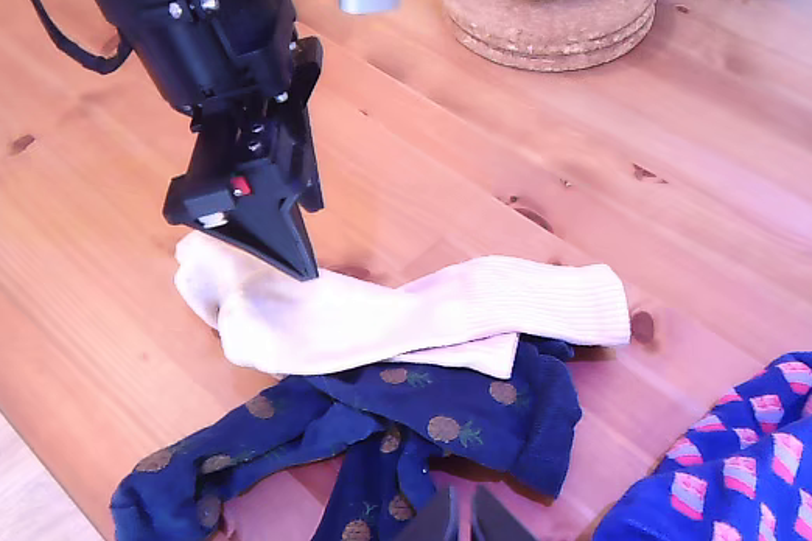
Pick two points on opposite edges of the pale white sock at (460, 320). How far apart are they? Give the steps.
Actual size: about 25.9 cm
Endpoints: (183, 299), (628, 334)
Size in pixels = sqrt((628 - 183)^2 + (334 - 299)^2) = 446 px
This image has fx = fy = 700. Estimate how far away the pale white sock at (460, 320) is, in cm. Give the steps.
Distance = focal length * actual size / size in pixels = 700 * 25.9 / 446 = 40.7 cm
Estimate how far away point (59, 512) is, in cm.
36.6
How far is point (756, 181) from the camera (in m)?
0.496
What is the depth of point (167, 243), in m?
0.471
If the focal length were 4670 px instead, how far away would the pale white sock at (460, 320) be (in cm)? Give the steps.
Distance = focal length * actual size / size in pixels = 4670 * 25.9 / 446 = 271.2 cm
